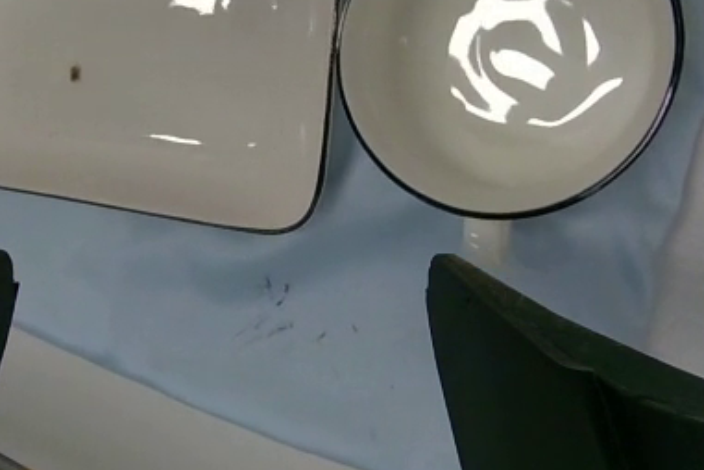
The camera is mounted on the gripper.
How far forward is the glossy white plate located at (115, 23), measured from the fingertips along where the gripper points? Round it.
~19 cm
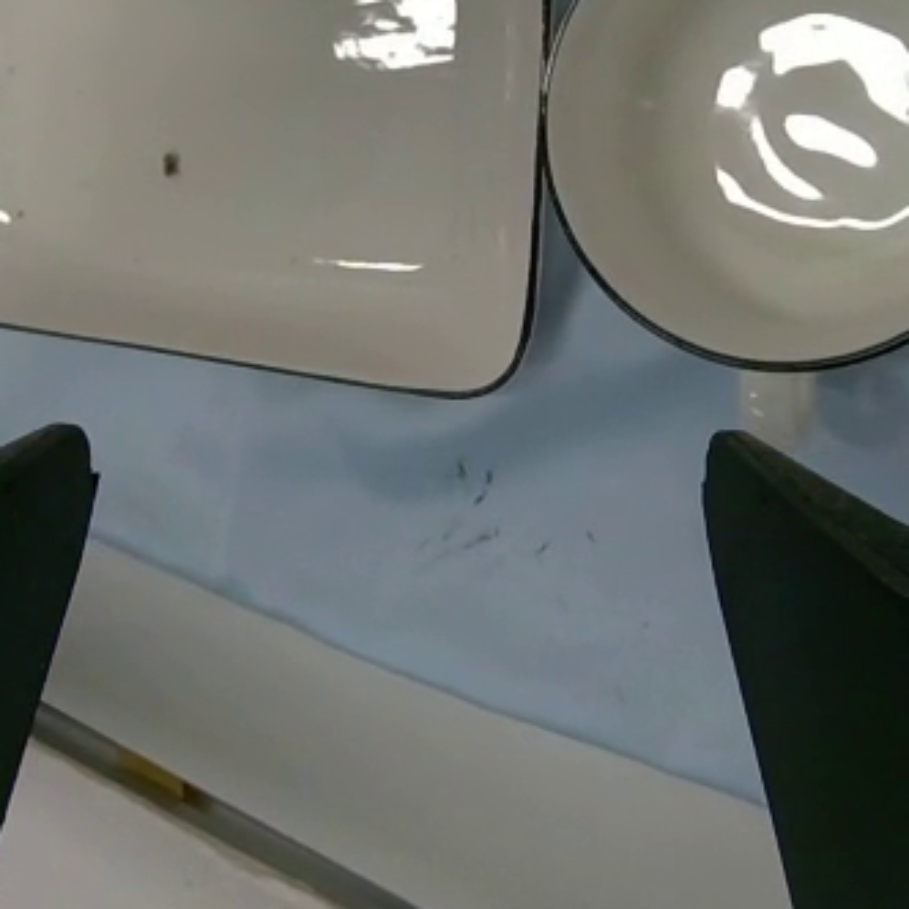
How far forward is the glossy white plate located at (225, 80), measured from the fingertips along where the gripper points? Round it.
~19 cm
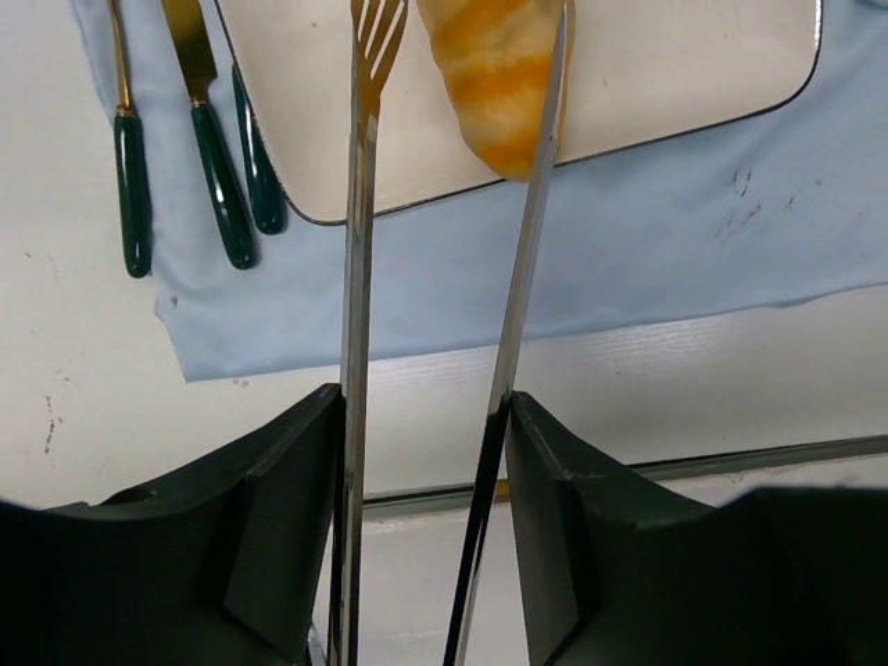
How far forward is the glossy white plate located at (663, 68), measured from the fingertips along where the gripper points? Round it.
~17 cm
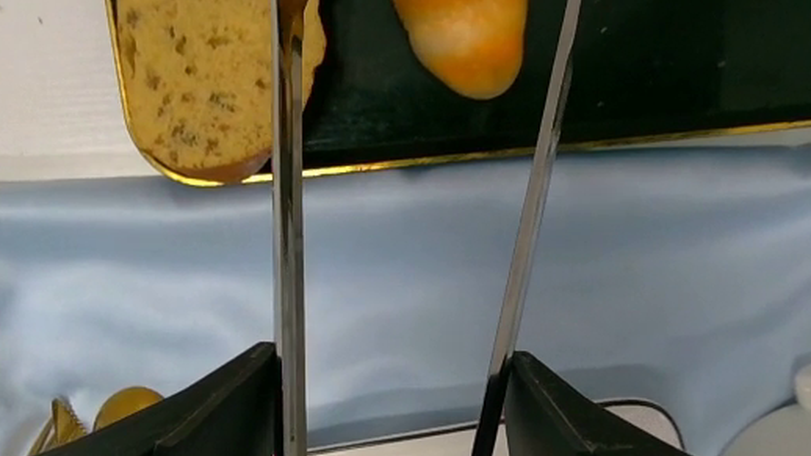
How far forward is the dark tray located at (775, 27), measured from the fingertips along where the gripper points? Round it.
~16 cm
